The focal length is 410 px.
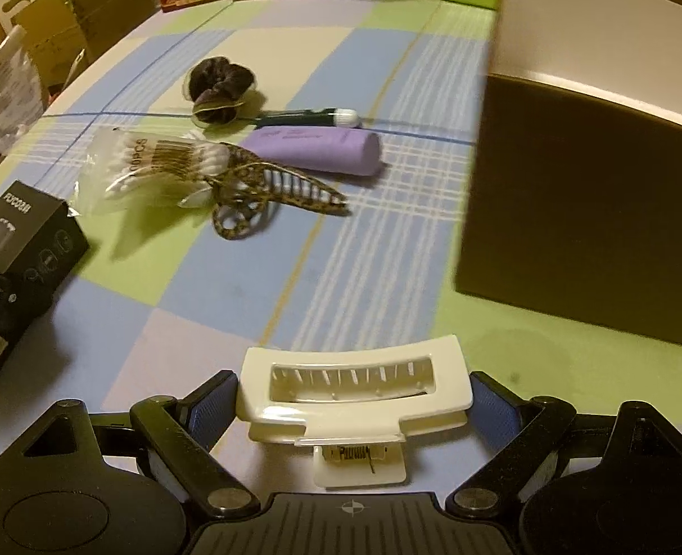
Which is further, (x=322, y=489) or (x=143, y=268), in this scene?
(x=143, y=268)

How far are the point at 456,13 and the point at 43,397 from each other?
0.521m

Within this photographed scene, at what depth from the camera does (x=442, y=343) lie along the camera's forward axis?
141 mm

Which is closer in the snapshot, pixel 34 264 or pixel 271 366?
pixel 271 366

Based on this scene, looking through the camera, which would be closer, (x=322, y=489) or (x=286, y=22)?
(x=322, y=489)

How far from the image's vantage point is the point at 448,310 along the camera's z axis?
20.0 cm

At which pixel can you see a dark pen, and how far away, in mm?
(308, 116), 293 mm

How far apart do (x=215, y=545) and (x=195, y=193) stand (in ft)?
0.750

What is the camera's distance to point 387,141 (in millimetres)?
279

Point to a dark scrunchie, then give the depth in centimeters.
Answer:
(218, 84), 29.1 centimeters

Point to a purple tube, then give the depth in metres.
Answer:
(316, 148), 0.252 metres

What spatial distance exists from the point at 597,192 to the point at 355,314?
12.4cm

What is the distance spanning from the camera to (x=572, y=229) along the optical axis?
0.142m

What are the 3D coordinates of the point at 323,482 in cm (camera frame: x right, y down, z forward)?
(-0.6, 7.2, 13.6)

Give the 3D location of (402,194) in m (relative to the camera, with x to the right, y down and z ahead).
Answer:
(0.037, -0.050, 0.249)

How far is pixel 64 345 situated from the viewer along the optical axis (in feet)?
0.691

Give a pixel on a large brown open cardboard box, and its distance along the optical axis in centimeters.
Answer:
[634, 201], 11.9 centimeters

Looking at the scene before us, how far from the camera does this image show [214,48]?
40.5 centimetres

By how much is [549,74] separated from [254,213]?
10.96 inches

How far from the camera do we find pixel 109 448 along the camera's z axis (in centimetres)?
8.2

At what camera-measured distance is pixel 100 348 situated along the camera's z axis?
0.682 feet
